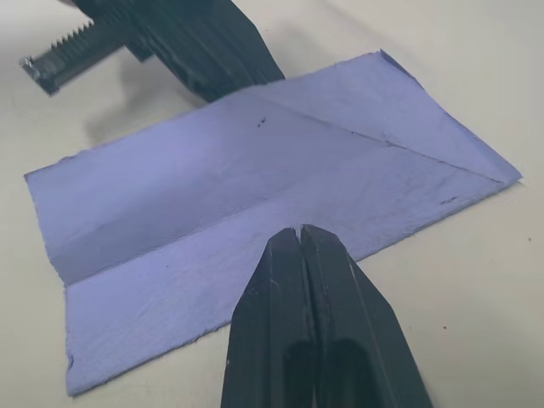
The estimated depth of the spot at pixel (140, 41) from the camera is 0.128 metres.
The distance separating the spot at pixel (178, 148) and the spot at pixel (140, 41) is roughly 0.046 metres.
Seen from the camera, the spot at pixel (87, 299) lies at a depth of 0.095 metres.
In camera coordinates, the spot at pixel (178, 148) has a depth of 0.123 metres.
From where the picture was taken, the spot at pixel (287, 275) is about 0.067 metres away.
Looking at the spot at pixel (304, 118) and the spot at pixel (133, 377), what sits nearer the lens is the spot at pixel (133, 377).
